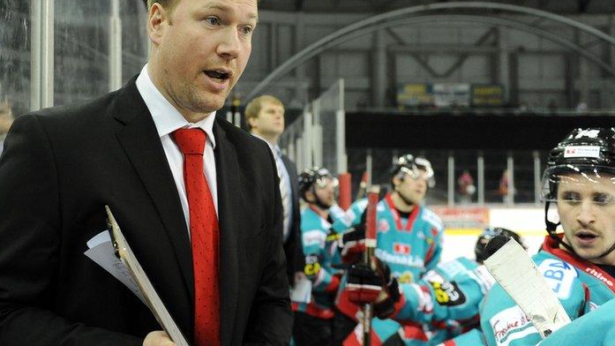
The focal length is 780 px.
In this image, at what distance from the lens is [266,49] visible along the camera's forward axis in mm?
17437

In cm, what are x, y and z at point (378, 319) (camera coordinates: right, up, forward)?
(34, -71, 375)

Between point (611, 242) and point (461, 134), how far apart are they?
36.1 ft

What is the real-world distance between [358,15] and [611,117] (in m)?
6.94

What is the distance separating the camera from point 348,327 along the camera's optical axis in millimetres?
4304

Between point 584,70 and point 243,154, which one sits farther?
point 584,70

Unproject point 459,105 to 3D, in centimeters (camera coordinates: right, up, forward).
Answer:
(337, 150, 1741)

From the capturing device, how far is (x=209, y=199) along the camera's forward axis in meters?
1.13

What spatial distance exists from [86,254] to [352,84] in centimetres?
1697

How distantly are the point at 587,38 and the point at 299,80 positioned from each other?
6906 mm

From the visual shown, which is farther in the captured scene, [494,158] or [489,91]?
[489,91]

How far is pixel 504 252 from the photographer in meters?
1.32

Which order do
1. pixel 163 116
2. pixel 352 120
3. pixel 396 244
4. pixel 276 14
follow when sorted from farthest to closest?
pixel 276 14, pixel 352 120, pixel 396 244, pixel 163 116

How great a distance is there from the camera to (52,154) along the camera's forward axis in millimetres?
1005

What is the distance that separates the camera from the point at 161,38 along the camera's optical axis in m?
1.15

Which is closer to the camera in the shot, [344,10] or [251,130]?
[251,130]

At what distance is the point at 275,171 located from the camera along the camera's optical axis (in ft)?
4.43

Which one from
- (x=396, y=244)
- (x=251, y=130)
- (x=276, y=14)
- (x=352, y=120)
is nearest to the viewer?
(x=251, y=130)

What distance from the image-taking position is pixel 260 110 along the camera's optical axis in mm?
3450

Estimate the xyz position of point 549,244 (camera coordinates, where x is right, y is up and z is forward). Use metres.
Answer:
(0.54, -0.16, 1.75)

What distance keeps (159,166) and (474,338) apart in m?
1.22

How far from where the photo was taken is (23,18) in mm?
1539

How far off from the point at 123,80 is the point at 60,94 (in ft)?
3.64
